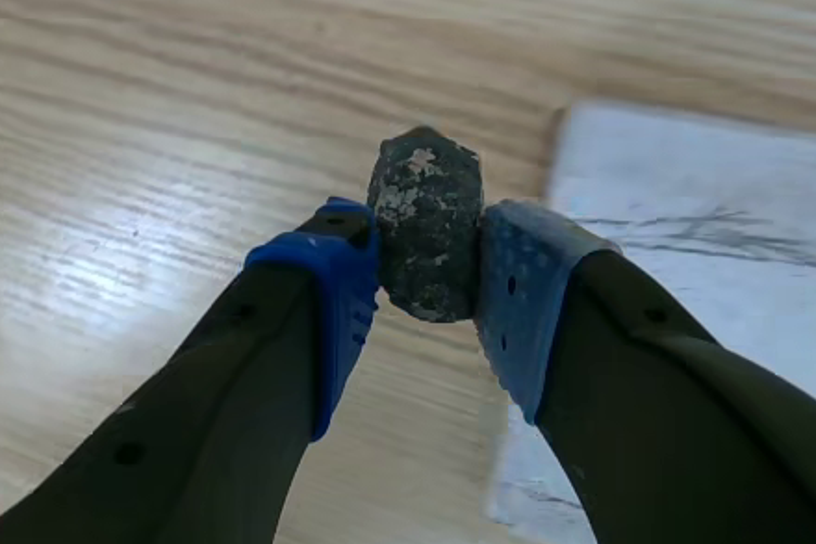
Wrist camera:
From the lens, the white streak plate is about 5 in away.
The z-distance from the camera to the dark grey speckled mineral is 5 in.
